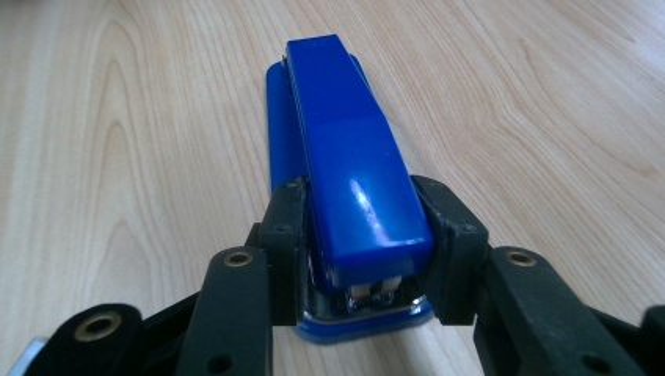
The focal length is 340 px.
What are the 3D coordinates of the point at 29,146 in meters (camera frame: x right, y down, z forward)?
(-0.148, -0.020, 0.165)

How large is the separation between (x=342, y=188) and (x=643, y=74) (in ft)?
0.643

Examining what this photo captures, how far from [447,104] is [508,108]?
0.099 feet

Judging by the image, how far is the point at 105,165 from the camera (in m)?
0.158

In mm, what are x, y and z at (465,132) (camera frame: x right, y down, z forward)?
(64, -26, 163)

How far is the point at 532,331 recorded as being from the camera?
5.1 centimetres

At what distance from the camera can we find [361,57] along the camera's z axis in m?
0.191

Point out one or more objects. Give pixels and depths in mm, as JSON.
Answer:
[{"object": "blue stapler", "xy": [345, 165], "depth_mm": 91}]

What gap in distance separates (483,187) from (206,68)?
0.516ft

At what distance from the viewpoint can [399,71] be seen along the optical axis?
18.4cm

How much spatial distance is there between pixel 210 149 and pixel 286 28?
0.310 ft

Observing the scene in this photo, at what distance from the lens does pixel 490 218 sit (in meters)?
0.140

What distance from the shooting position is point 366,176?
0.290 feet

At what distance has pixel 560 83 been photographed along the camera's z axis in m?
0.177

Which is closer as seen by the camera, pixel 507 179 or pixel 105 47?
pixel 507 179

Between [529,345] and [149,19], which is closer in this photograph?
[529,345]

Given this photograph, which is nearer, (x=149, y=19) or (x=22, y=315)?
(x=22, y=315)

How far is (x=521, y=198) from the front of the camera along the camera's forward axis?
5.68 inches
